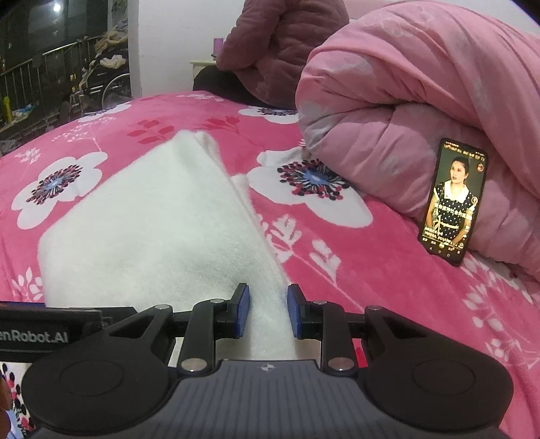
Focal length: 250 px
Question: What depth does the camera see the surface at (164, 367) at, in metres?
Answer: 0.053 metres

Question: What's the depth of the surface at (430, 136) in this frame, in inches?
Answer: 10.3 inches

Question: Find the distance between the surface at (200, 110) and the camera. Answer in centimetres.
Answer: 64.4 centimetres

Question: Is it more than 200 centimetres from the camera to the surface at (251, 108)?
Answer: No

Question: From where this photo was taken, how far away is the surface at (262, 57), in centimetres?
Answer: 62.3 centimetres

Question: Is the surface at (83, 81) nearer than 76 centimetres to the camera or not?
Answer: No

